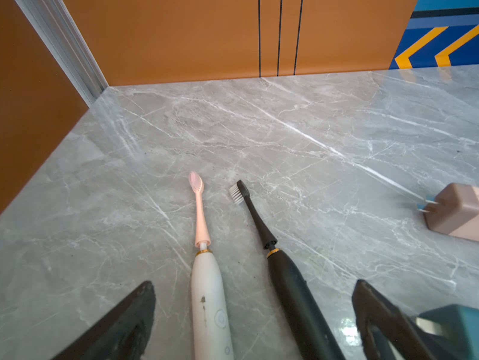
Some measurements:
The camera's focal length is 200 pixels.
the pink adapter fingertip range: 0.185 meters
